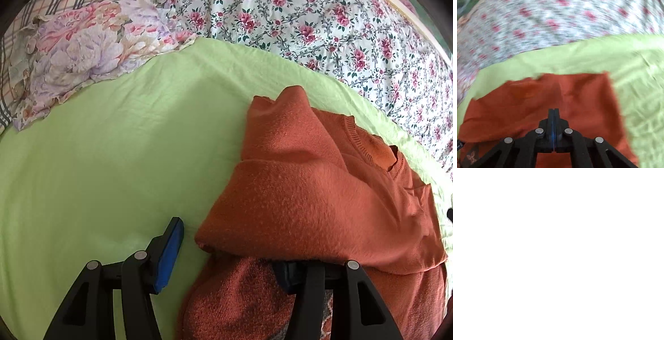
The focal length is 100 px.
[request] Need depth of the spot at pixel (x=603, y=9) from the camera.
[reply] 26 centimetres from the camera.
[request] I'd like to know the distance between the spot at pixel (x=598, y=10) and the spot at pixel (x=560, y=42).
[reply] About 20 centimetres, straight-line.
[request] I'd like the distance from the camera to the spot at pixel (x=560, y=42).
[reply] It's about 36 centimetres away.
